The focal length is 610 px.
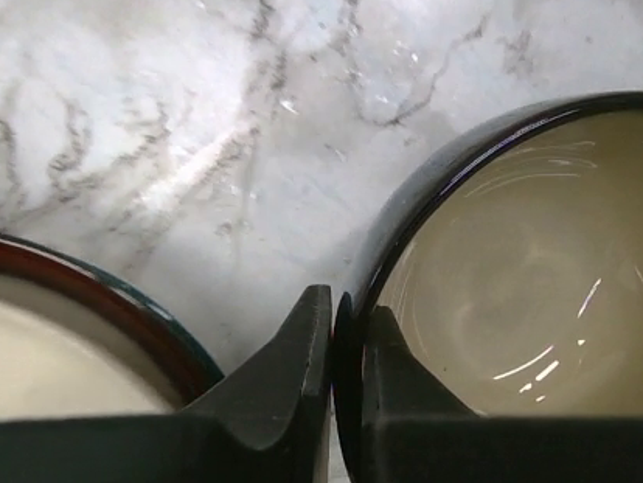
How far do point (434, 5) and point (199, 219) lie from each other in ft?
0.38

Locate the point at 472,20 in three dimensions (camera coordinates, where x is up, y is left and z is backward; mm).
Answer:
(81, -55, -217)

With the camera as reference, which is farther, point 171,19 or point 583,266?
point 171,19

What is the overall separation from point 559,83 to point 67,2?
0.587 ft

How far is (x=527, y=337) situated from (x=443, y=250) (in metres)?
0.04

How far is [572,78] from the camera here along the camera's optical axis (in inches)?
8.61

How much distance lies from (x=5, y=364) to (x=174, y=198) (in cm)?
7.9

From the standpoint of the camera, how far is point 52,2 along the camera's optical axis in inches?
8.73

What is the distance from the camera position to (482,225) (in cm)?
16.1

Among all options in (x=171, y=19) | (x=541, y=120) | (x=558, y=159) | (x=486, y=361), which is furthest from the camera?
(x=171, y=19)

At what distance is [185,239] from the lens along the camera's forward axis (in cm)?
23.2

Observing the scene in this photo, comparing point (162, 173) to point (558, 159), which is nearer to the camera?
point (558, 159)

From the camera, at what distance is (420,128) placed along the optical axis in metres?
0.22

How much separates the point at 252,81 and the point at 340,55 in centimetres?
3.3

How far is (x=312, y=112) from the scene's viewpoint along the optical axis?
8.81 inches

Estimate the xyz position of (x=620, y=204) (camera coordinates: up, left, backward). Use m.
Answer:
(0.010, -0.079, -0.153)

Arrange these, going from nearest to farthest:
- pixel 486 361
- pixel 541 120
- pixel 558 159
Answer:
pixel 541 120, pixel 558 159, pixel 486 361

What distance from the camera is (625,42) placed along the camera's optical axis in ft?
0.71

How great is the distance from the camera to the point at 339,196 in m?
0.23

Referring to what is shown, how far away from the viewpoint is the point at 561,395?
0.17 metres

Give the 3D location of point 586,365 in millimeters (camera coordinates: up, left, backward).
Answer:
(-37, -78, -172)

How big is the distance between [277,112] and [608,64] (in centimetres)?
12.5
